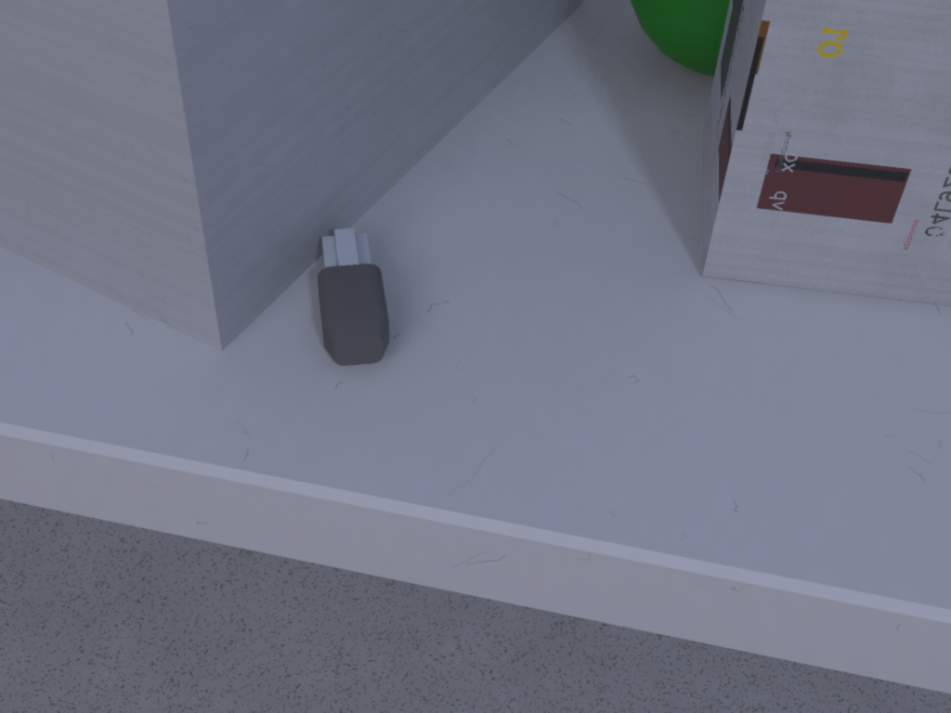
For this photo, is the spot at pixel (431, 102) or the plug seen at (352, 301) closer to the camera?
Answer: the plug seen at (352, 301)
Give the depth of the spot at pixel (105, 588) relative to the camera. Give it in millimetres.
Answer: approximately 1080 millimetres
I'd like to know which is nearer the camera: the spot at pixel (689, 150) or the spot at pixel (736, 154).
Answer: the spot at pixel (736, 154)
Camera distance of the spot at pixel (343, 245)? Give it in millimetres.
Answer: approximately 308 millimetres
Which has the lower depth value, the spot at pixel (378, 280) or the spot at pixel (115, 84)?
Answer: the spot at pixel (115, 84)
